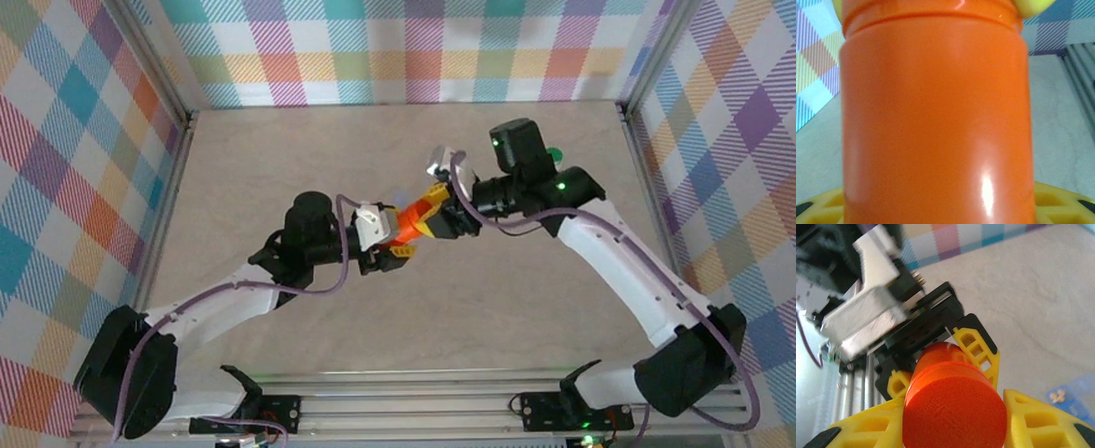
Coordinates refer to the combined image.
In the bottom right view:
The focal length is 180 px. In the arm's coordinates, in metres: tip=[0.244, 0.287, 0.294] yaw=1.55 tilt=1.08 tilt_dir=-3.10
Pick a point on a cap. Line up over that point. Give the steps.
Cap: at (953, 402)
Where the gripper would land: (946, 405)
Gap right in the image ≈ 0.005 m
Gap up in the image ≈ -0.005 m
Image right, in the arm's axes = (cos(yaw), sin(yaw)) = (cos(1.55), sin(1.55)) = (0.021, 1.000)
Image up, in the arm's axes = (-sin(yaw), cos(yaw)) = (-1.000, 0.021)
Move = gap right · image right + gap up · image up = 0.005 · (0.021, 1.000) + (-0.005) · (-1.000, 0.021) = (0.005, 0.005) m
New position = tip + move = (0.244, 0.287) + (0.005, 0.005) = (0.249, 0.292) m
Distance to move = √(0.005² + 0.005²) = 0.007 m
Already lined up (within 0.02 m)? 0.007 < 0.02, so yes
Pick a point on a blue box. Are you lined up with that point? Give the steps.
Blue box: at (1071, 394)
Where the gripper would land: (946, 405)
Gap right in the image ≈ 0.201 m
Gap up in the image ≈ 0.081 m
Image right, in the arm's axes = (cos(yaw), sin(yaw)) = (cos(1.55), sin(1.55)) = (0.021, 1.000)
Image up, in the arm's axes = (-sin(yaw), cos(yaw)) = (-1.000, 0.021)
Move = gap right · image right + gap up · image up = 0.201 · (0.021, 1.000) + 0.081 · (-1.000, 0.021) = (-0.077, 0.203) m
New position = tip + move = (0.244, 0.287) + (-0.077, 0.203) = (0.167, 0.490) m
Distance to move = √((-0.077)² + 0.203²) = 0.217 m
Lined up (within 0.02 m)? 0.217 ≥ 0.02, so no
